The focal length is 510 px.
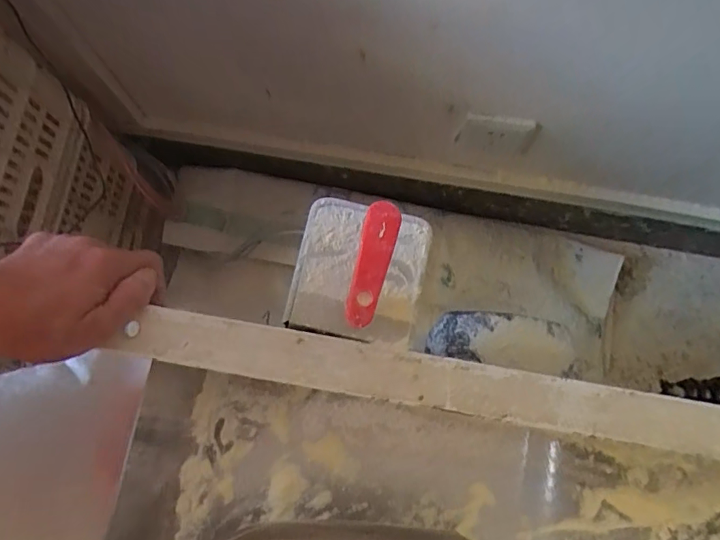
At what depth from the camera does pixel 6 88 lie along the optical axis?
1.831 ft

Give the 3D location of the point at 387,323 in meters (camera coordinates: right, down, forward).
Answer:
(0.019, 0.037, 0.352)

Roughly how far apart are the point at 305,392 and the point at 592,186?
0.627 metres

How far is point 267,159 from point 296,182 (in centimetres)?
7.2

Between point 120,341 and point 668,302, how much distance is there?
99.5 centimetres

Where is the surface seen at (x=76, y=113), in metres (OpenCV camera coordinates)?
(-0.358, -0.198, 0.645)

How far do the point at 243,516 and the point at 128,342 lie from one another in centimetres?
15.2

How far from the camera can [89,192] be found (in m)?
0.736

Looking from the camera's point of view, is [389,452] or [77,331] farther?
[389,452]

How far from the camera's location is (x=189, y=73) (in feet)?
2.132

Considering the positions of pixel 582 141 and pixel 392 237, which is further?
pixel 582 141

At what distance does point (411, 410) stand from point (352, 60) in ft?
1.330

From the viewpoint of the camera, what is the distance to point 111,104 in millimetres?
740

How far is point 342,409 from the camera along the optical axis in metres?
0.388

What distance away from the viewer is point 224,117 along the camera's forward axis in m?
0.748

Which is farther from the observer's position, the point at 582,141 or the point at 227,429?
the point at 582,141

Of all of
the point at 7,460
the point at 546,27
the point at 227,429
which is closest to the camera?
the point at 227,429

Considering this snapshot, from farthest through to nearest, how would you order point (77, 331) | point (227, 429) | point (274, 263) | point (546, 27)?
point (274, 263)
point (546, 27)
point (227, 429)
point (77, 331)

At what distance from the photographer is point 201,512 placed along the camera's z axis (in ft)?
1.224

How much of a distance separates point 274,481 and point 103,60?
587 mm

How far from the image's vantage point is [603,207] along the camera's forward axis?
86.8 cm

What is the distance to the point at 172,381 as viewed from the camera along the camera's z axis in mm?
373

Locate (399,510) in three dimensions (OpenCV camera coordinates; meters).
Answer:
(0.029, 0.178, 0.378)
